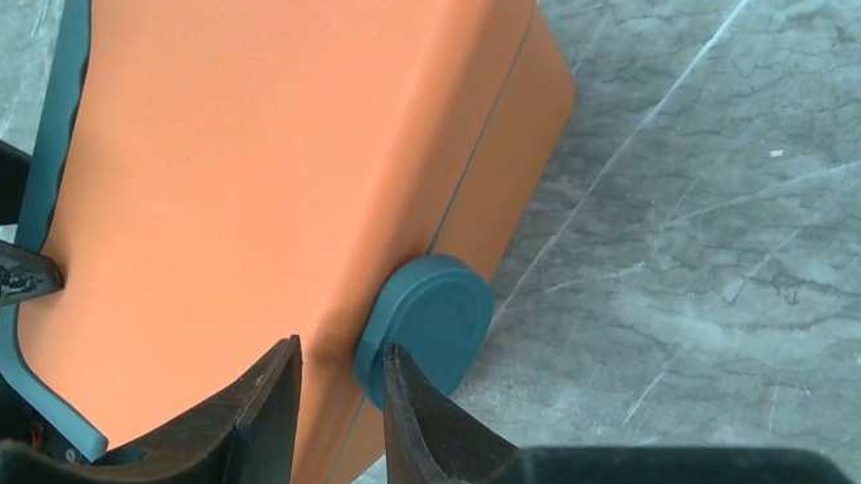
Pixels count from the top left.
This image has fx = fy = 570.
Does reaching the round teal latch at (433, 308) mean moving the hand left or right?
Right.
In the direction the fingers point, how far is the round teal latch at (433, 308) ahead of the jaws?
1.4 centimeters.
